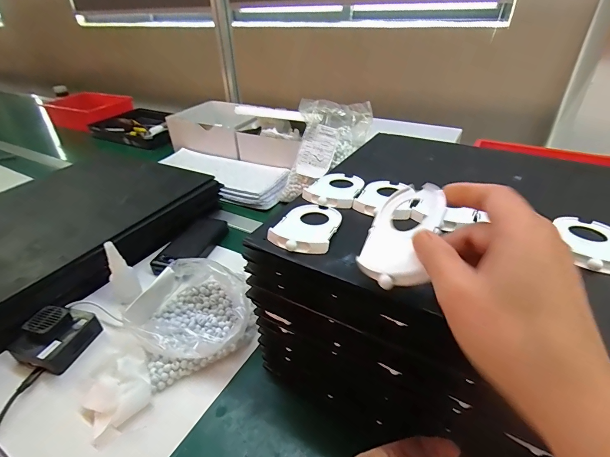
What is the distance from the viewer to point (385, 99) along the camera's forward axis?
198.1 cm

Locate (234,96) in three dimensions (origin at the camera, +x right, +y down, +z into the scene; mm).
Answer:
(-233, -439, 1105)

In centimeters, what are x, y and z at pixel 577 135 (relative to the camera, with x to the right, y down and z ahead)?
(75.0, -25.8, 91.8)

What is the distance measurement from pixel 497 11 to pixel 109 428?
1.725 m

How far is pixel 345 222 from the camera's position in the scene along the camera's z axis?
1.095 ft

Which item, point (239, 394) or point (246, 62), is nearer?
point (239, 394)

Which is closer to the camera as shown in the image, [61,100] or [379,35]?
[61,100]

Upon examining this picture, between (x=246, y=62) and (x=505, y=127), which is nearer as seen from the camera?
(x=505, y=127)

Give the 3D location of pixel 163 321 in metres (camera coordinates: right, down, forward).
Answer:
(-0.197, 0.130, 0.463)

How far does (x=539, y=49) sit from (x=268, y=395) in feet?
5.321

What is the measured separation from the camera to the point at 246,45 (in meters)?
1.779

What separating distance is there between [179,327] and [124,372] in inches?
3.27

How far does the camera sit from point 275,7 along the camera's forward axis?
171.8 centimetres

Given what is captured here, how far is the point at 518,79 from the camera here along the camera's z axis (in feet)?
4.666

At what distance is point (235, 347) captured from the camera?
437mm

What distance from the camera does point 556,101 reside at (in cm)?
137.2

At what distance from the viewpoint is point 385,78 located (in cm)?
190.9

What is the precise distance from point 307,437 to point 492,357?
279 mm

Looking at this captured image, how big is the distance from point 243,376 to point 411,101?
1.811 meters

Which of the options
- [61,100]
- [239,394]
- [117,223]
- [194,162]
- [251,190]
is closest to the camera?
[239,394]

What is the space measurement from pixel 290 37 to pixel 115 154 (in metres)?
1.196

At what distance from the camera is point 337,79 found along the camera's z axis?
6.635ft

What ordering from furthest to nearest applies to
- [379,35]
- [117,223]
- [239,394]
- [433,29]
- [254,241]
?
1. [379,35]
2. [433,29]
3. [117,223]
4. [239,394]
5. [254,241]
